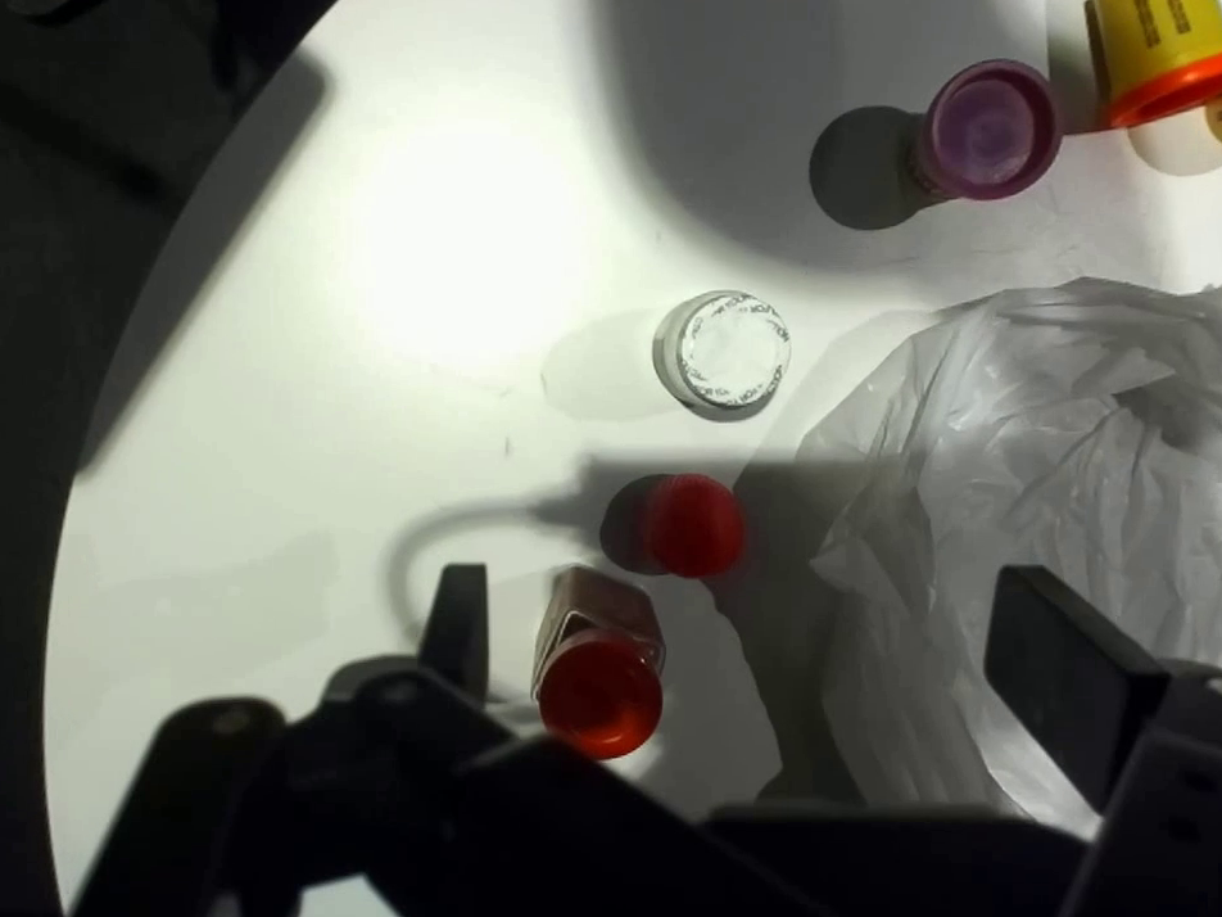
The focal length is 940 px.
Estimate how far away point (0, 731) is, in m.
1.280
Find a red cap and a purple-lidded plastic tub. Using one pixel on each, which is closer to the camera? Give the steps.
Red cap: pixel (695, 515), depth ≈ 39.7 cm
Purple-lidded plastic tub: pixel (991, 126), depth ≈ 35.7 cm
Comparison: 35.7 < 39.7
Closer: purple-lidded plastic tub
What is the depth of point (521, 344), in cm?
42.8
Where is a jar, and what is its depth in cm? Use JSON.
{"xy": [597, 663], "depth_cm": 33.3}
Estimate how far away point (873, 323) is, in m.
0.423
